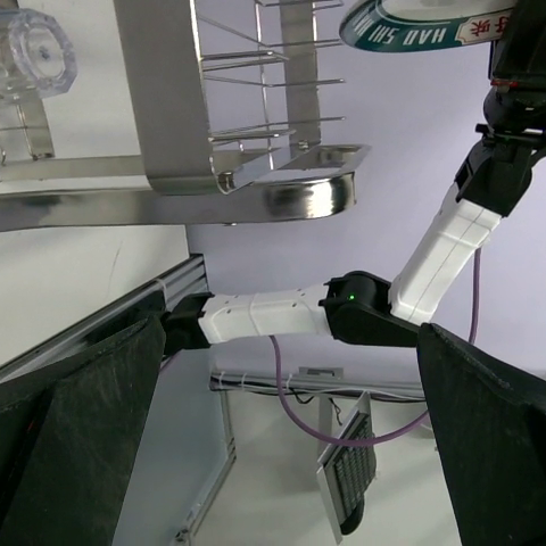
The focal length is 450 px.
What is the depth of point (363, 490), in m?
1.072
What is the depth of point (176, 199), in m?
0.222
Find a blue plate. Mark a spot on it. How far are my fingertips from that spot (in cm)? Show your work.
Where the fingertips would meet: pixel (288, 329), depth ≈ 14.9 cm
Blue plate: pixel (378, 25), depth ≈ 33.3 cm
Forward = object depth − fingertip depth = 33.3 − 14.9 = 18.4 cm
Right of the fingertips ≈ 6.0 cm
Down from the fingertips ≈ -20.6 cm
Straight-line distance = √(forward² + right² + down²) = √(18.4² + 6.0² + (-20.6)²) = 28.3 cm
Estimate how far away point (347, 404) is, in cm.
101.6
